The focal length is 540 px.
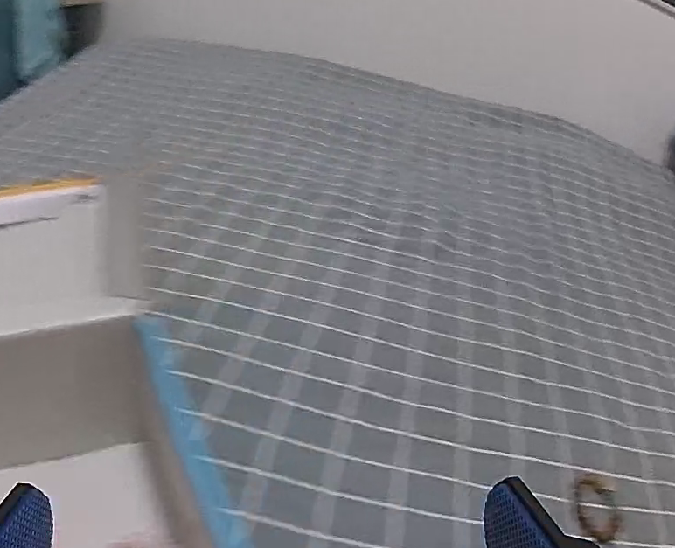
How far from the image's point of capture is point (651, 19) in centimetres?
97.4

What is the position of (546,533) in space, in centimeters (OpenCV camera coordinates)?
(4.0, 4.6, 8.5)

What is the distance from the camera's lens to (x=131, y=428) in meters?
0.338

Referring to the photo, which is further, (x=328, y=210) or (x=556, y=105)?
(x=556, y=105)

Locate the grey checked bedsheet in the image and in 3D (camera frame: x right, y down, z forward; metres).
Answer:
(402, 260), at (0.079, -0.018, 0.653)

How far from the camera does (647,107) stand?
108.8 cm

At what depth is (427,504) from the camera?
1.177ft

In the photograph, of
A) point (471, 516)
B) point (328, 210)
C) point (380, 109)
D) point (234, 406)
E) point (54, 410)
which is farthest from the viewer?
point (380, 109)

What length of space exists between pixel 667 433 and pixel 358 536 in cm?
37.5

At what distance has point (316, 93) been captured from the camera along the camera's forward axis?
1034mm

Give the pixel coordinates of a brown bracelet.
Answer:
[596,506]

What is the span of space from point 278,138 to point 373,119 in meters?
0.212

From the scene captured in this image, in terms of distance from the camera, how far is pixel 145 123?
86.4 cm

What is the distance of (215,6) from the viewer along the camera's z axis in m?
1.124

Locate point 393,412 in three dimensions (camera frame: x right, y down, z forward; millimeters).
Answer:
(48, 113, 435)

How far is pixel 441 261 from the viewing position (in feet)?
2.200

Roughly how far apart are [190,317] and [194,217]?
7.98 inches

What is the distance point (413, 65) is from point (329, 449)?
989 millimetres

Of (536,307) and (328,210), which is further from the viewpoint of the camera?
(328,210)
